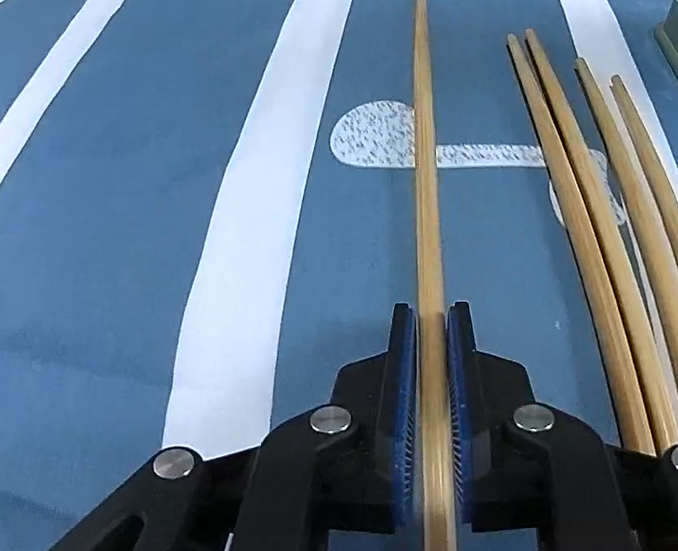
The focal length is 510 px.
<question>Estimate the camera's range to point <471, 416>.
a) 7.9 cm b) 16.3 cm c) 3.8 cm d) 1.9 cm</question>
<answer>a)</answer>
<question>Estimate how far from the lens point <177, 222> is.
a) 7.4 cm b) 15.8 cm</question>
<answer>b)</answer>
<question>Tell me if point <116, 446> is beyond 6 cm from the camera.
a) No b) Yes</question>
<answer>b)</answer>
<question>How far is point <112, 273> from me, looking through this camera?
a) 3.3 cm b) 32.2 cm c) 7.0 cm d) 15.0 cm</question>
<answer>d)</answer>
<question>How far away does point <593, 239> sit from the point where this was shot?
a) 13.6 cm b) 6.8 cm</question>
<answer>a)</answer>
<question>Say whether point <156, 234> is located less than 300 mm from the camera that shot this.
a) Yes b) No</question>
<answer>a)</answer>
